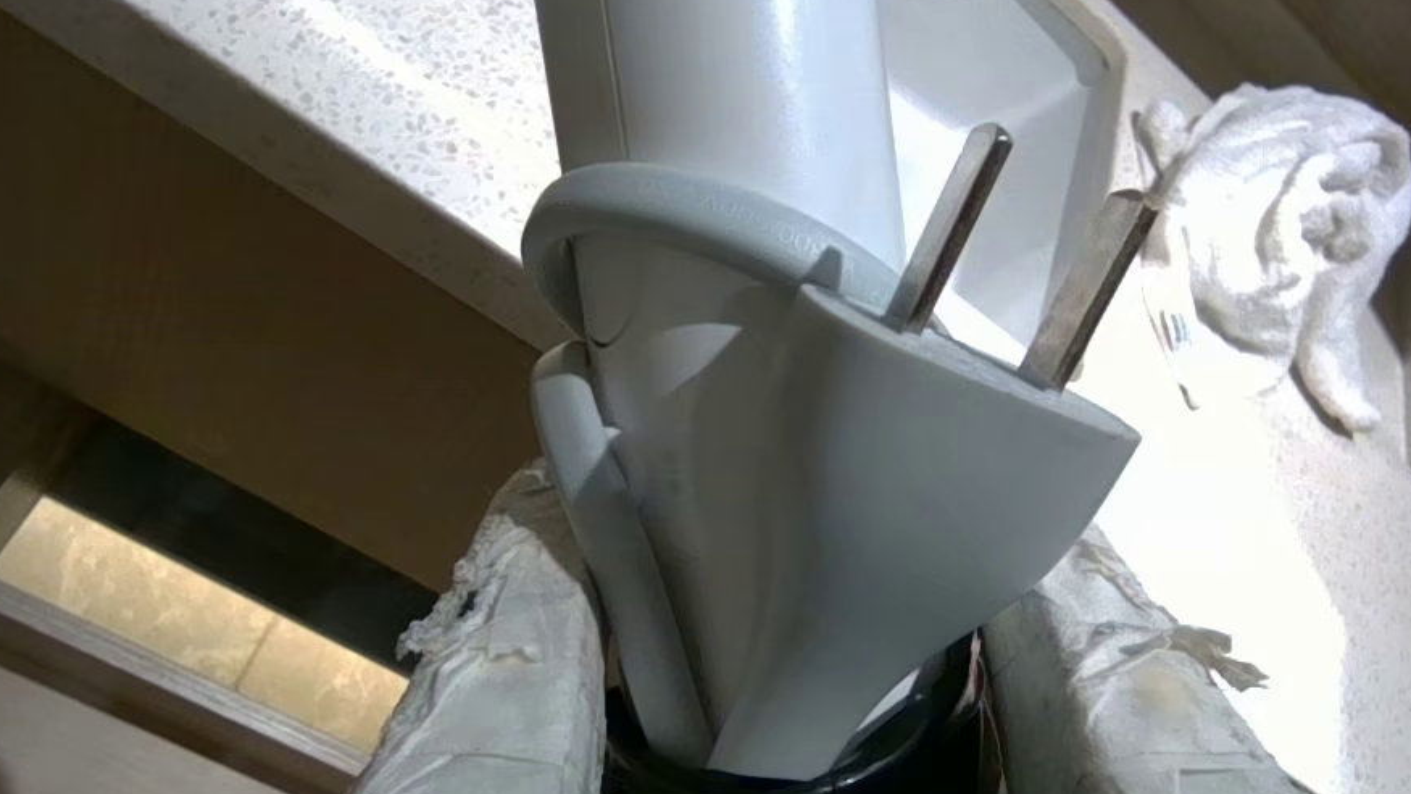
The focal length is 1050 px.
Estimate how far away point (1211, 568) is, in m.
0.50
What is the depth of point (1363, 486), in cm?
60.2
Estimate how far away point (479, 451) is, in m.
0.49
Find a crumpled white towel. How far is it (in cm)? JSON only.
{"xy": [1282, 225], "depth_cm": 54.7}
